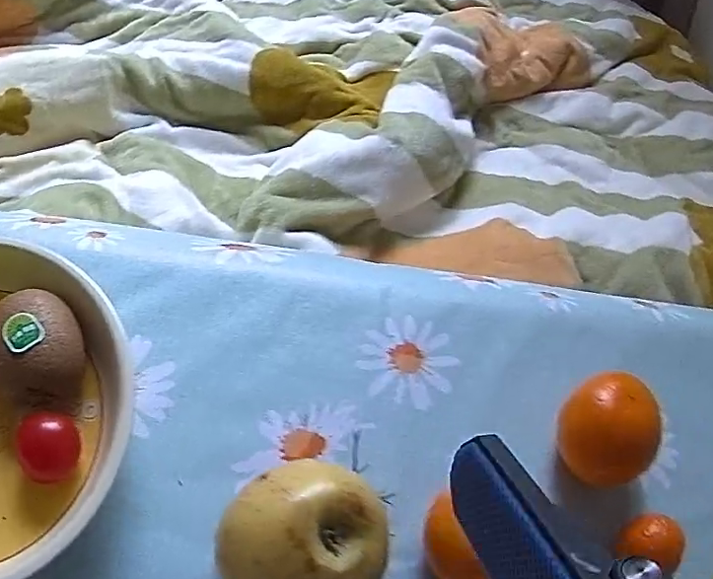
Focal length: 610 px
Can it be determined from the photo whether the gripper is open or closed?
No, it is unclear.

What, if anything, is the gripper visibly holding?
The gripper is not visibly holding anything.

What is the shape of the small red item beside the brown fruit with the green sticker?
Round, like a ball.

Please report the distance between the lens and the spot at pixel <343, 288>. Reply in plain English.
The depth is 347 millimetres.

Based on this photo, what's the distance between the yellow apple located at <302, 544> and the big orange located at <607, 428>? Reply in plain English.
That's roughly 158 millimetres.

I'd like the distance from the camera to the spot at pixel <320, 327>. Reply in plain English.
Looks like 329 millimetres.

